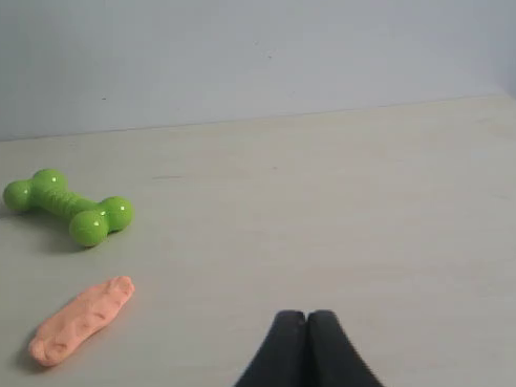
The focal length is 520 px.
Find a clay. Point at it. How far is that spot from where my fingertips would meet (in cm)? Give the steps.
Where the fingertips would meet: pixel (308, 351), depth ≈ 12.0 cm
Clay: pixel (81, 321), depth ≈ 36.5 cm
Forward = object depth − fingertip depth = 36.5 − 12.0 = 24.5 cm
Right of the fingertips ≈ -15.6 cm
Down from the fingertips ≈ 4.7 cm
Distance = √(forward² + right² + down²) = √(24.5² + (-15.6)² + 4.7²) = 29.4 cm
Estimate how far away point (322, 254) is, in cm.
44.0
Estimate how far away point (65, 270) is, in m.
0.43
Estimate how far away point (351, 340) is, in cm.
35.7
